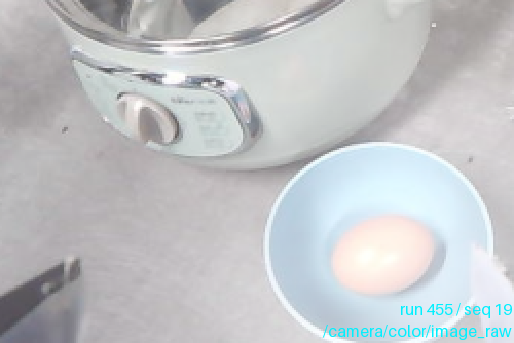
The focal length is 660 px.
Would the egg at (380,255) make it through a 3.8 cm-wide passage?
No
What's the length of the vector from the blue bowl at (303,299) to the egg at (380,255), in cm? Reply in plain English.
About 4.9 cm, straight-line.
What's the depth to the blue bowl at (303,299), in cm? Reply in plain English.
Close to 36.3 cm.
